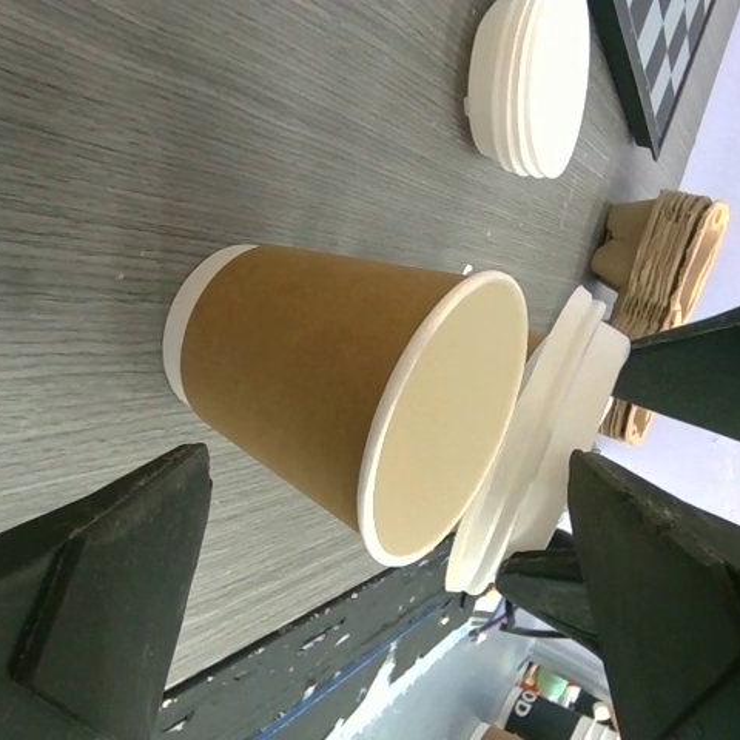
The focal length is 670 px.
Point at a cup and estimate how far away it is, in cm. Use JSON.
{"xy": [346, 358], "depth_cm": 16.4}
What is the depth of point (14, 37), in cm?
14.6
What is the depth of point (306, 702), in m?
0.379
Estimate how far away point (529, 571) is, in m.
0.156
